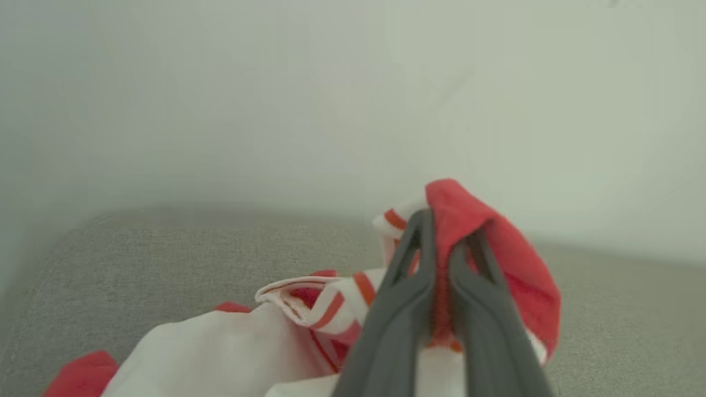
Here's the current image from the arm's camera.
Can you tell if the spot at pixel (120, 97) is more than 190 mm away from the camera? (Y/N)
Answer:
Y
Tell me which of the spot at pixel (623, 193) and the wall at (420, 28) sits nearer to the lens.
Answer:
wall at (420, 28)
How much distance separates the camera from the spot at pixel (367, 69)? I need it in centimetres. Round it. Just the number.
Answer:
31
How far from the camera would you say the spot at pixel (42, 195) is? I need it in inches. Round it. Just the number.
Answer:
16
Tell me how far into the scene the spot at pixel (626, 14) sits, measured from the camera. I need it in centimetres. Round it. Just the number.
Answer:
26
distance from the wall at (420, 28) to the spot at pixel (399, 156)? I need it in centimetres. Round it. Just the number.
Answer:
12
